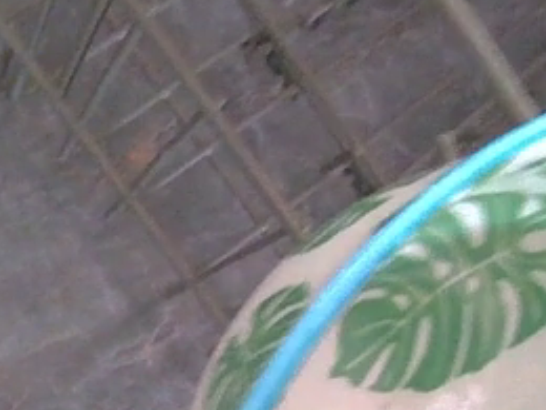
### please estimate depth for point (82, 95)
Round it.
About 38 cm.

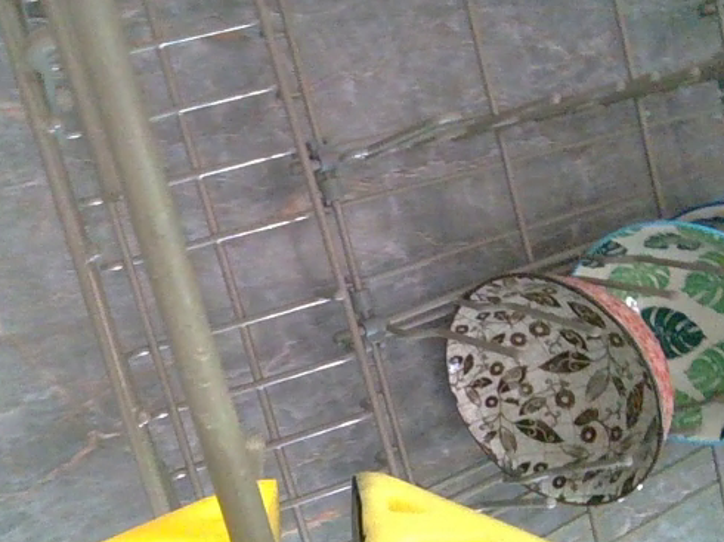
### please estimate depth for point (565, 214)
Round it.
About 40 cm.

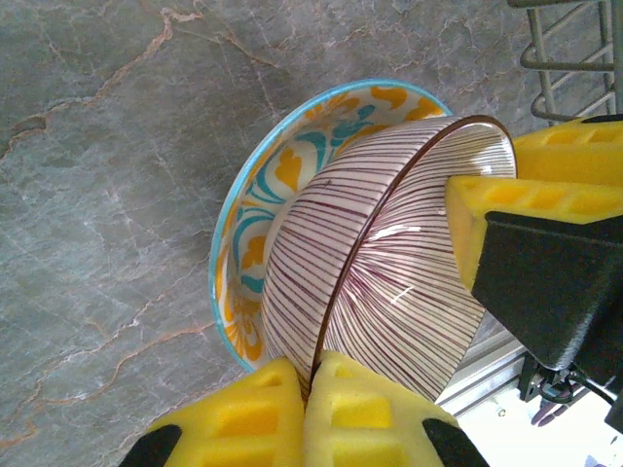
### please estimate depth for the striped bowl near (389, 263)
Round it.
About 16 cm.

